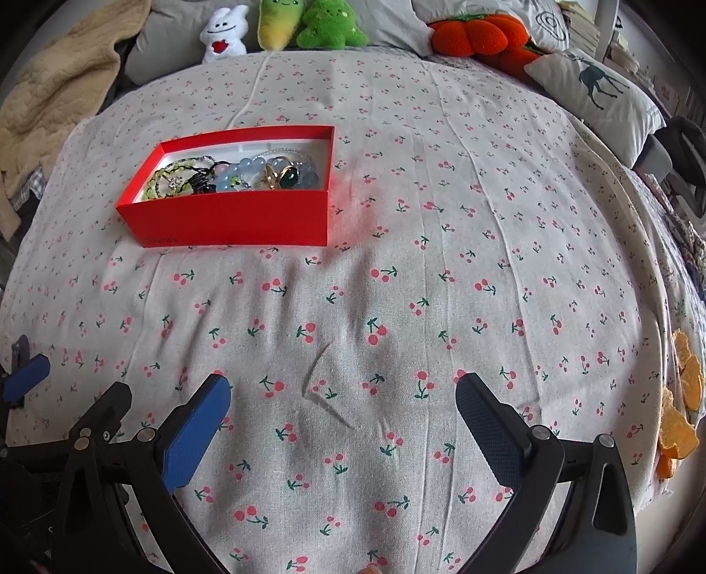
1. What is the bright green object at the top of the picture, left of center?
A plush toy
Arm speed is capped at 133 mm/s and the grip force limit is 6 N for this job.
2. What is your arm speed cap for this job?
133 mm/s
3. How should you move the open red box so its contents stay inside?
Keep it level and move slowly
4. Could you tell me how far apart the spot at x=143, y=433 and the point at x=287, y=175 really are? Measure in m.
approx 0.179 metres
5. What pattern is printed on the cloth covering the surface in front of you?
It has small red cherries with green stems and leaves on a pale background.
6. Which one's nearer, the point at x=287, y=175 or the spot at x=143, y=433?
The closer one is the spot at x=143, y=433.
